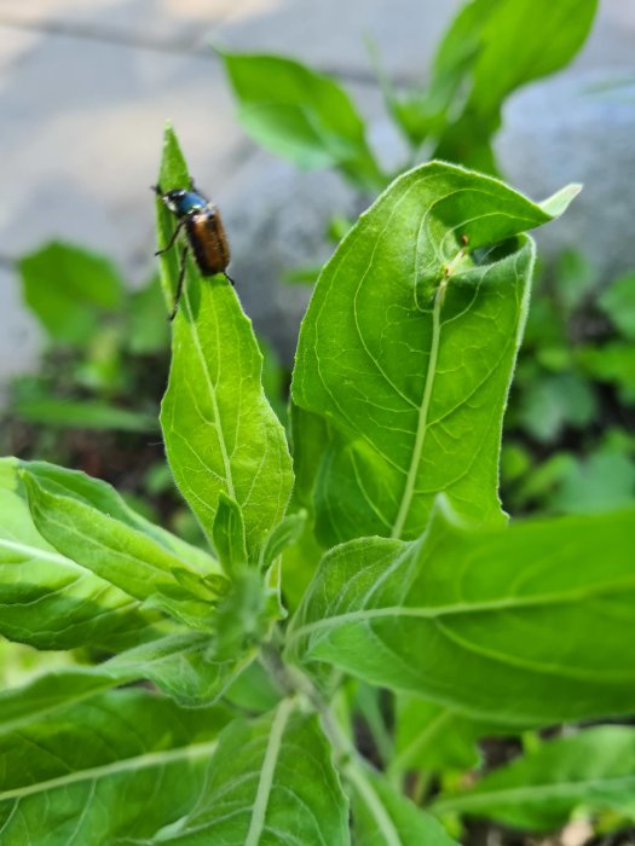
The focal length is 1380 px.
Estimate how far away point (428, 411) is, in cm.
14.3
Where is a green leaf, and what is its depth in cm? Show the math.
Location: (218, 400)
Edge pixels: (167, 132), (250, 552)
Size in pixels = sqrt((250 - 167)**2 + (552 - 132)**2) = 428 px
True size ~ 4.2 cm
Depth = focal length * true size / size in pixels = 1380 * 4.2 / 428 = 13.5 cm
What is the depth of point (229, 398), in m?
0.14
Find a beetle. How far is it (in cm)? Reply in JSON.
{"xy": [196, 233], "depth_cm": 14.0}
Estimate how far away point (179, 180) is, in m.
0.14
